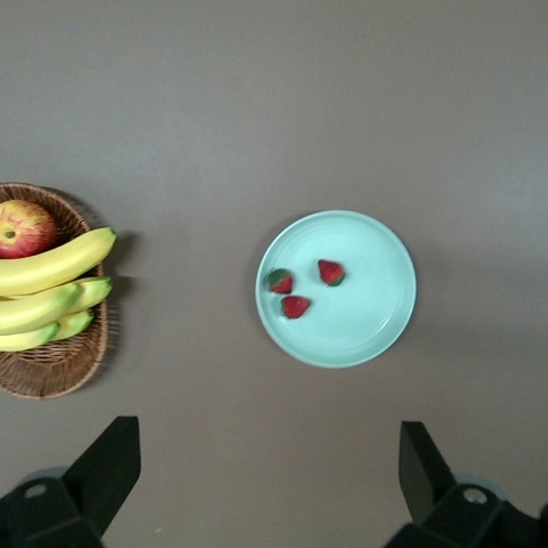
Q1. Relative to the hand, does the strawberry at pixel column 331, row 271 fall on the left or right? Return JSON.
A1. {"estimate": "right"}

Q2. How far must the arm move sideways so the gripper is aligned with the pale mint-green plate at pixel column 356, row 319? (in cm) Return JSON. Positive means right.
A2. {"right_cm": 8.5}

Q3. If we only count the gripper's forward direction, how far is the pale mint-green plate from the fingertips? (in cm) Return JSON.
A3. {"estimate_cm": 40.9}

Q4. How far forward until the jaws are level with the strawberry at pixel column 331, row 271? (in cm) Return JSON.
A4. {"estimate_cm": 38.7}

